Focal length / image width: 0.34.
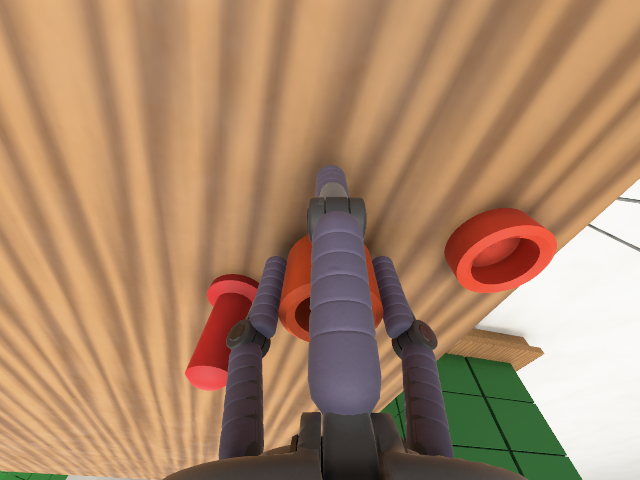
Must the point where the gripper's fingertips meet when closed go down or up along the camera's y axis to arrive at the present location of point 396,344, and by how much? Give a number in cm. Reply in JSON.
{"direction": "down", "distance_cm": 4.3}

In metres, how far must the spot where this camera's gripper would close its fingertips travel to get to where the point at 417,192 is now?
0.06

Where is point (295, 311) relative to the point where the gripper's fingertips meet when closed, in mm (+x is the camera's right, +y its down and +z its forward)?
(-18, 31, -7)

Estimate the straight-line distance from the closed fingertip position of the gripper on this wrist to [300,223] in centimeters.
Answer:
2.7

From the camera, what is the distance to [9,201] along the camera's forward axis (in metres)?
0.14

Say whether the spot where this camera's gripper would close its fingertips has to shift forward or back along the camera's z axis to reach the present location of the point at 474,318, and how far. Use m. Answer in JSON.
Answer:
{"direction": "forward", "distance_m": 0.070}

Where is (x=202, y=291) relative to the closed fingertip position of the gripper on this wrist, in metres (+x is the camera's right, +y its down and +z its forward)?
(-0.094, 0.033, 0.051)

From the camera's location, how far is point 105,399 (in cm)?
30.7

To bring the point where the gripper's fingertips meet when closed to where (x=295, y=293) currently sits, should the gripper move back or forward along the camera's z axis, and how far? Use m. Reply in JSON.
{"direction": "back", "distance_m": 0.022}

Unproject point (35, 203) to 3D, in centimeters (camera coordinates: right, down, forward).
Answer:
(-16.2, -2.1, 13.8)

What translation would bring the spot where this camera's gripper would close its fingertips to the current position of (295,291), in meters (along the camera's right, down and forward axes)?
(-0.016, 0.017, -0.022)

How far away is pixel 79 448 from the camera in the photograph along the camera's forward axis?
1.454ft

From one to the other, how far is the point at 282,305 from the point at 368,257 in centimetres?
5.3

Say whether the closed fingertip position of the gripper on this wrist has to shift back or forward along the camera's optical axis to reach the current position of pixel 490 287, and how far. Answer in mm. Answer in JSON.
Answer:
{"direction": "forward", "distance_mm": 19}

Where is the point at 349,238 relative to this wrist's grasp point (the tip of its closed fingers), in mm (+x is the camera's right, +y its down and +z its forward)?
(2, -6, -72)

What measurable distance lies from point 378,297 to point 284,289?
0.148 feet

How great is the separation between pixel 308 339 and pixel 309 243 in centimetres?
5.1

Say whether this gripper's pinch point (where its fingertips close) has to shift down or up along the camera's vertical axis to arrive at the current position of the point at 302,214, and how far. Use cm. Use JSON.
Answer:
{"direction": "up", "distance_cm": 2.1}

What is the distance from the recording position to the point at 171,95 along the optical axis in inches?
4.15

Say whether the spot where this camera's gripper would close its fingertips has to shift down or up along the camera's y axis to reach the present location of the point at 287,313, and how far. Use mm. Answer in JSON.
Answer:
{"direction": "down", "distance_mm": 29}
